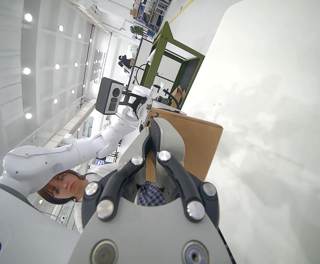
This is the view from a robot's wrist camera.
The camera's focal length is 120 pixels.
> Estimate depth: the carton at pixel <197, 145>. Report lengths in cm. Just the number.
16.4
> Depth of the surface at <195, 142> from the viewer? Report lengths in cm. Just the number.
16.3
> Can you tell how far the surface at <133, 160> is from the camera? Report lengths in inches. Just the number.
3.3
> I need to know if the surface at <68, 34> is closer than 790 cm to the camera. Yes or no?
yes
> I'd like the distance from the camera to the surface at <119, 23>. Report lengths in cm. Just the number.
516.2
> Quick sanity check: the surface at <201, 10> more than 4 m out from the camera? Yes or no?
no
